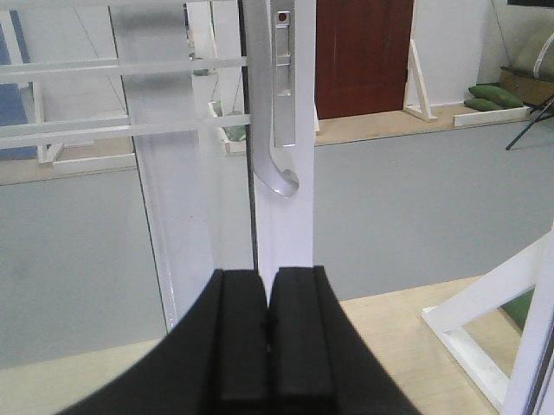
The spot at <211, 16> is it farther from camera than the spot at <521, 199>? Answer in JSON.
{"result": false}
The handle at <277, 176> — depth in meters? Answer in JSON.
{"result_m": 0.483}
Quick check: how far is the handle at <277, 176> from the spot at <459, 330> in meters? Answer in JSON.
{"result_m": 1.043}
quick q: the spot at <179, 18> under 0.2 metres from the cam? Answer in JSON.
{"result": false}
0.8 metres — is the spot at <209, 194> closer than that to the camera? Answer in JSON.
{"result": true}
